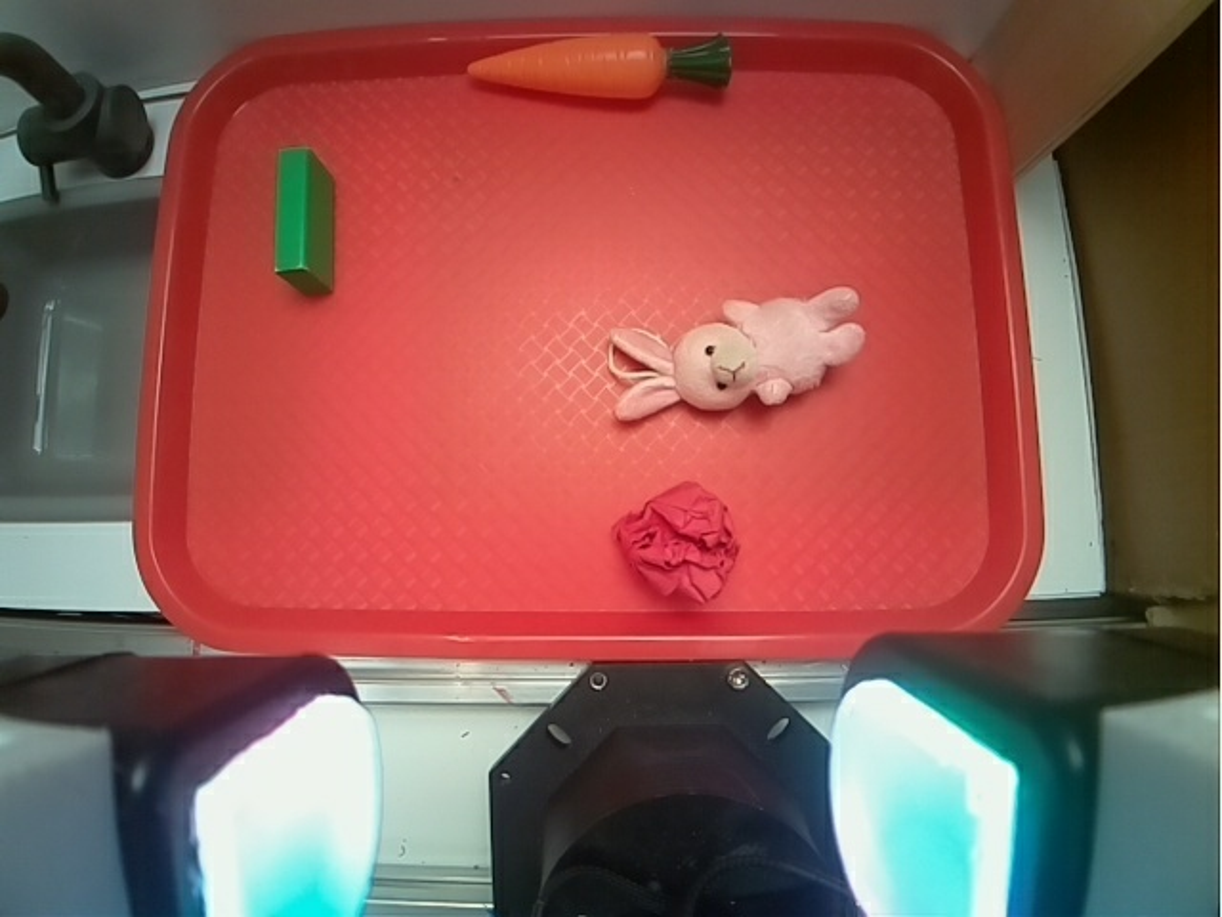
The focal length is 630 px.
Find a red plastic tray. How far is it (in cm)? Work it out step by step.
Location: (573, 629)
Edge pixels: (147, 341), (1028, 341)
Span in pixels = 1028 − 147 = 881 px
Real span ≈ 41.1 cm
Distance from the camera = focal length × real span ÷ span in pixels = 630 × 41.1 ÷ 881 = 29.4 cm
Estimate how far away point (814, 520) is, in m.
0.282
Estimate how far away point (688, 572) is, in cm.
26.5
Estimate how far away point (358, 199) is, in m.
0.307
